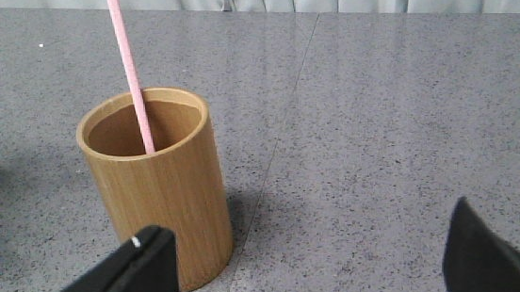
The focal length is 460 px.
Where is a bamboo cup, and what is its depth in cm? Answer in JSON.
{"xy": [170, 188], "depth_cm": 28.6}
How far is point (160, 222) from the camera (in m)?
0.30
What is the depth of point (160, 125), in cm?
34.2
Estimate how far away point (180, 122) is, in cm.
33.6
